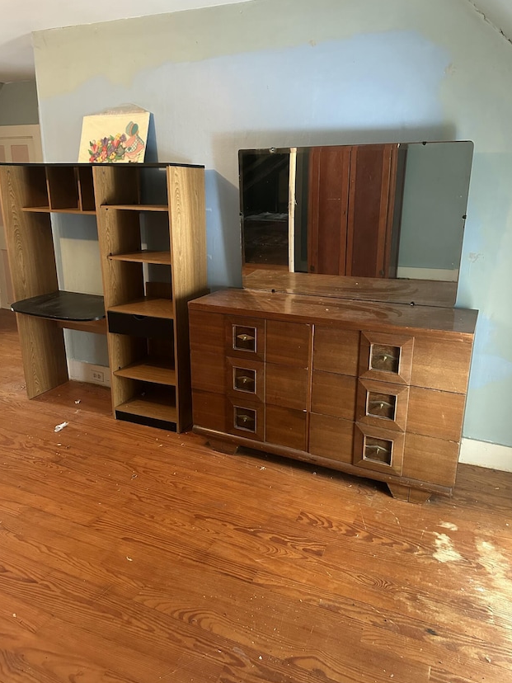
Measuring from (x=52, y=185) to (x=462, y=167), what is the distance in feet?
7.32

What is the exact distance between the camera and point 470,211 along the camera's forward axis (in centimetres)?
225

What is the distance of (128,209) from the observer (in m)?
2.62

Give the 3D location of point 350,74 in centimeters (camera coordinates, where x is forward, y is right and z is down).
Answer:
(232, 44, -125)

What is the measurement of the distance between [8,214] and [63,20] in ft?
3.73

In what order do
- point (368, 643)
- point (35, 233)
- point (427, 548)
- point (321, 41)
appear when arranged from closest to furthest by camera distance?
point (368, 643), point (427, 548), point (321, 41), point (35, 233)

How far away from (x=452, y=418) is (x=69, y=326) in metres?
2.42

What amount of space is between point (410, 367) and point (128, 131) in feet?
6.79

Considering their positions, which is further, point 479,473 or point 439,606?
point 479,473

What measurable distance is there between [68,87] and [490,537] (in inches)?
129

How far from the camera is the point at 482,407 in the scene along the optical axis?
2.46m

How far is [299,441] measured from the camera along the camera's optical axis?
2.39 m

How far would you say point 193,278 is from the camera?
2723 millimetres

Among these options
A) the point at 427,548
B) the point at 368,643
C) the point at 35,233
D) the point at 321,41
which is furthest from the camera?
the point at 35,233

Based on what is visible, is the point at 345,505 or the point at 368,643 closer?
the point at 368,643

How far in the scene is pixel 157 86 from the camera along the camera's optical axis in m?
2.75

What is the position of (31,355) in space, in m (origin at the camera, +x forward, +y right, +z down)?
(3.26, -1.47, 0.09)

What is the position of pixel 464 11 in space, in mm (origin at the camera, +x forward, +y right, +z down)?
(2064, 869, -1373)

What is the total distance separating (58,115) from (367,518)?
9.56 feet

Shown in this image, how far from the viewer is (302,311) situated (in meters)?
2.28

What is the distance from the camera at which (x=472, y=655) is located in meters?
1.51

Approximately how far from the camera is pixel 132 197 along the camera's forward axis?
2905 mm

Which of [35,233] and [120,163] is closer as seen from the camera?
[120,163]
